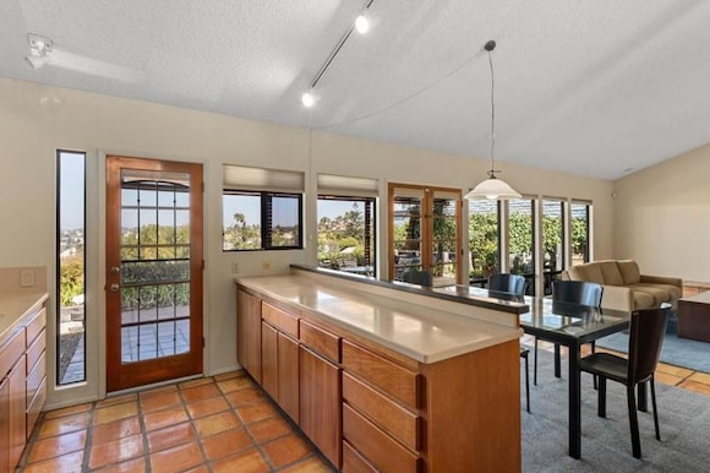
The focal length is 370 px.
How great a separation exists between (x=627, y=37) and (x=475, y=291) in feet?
8.40

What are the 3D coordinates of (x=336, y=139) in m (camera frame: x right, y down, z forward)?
(-0.22, -1.13, 4.27)

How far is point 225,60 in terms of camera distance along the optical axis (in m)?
2.80

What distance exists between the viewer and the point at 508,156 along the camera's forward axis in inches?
221

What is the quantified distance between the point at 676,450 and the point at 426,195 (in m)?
3.51

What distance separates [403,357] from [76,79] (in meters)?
3.18

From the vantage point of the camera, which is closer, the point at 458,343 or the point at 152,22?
the point at 458,343

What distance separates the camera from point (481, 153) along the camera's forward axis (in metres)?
5.39

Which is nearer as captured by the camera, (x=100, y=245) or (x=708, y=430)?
(x=708, y=430)

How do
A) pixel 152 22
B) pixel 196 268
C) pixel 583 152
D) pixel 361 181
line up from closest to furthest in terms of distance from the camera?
1. pixel 152 22
2. pixel 196 268
3. pixel 361 181
4. pixel 583 152

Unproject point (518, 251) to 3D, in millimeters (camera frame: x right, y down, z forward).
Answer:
(2830, 260, 6349)

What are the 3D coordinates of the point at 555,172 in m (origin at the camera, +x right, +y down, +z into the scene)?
(3.65, -1.17, 6.66)

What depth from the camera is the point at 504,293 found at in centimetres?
355

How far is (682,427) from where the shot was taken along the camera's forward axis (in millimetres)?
2586

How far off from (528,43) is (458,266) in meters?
3.12

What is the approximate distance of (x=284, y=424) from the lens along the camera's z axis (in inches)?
108

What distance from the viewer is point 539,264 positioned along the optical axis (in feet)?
21.1

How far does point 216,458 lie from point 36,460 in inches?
43.4

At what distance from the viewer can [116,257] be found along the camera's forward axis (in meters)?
3.19

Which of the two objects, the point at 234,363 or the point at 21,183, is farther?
the point at 234,363

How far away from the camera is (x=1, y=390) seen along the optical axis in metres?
1.84

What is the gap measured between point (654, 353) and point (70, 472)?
12.1 ft

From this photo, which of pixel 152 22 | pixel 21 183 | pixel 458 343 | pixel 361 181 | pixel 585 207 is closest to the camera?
pixel 458 343
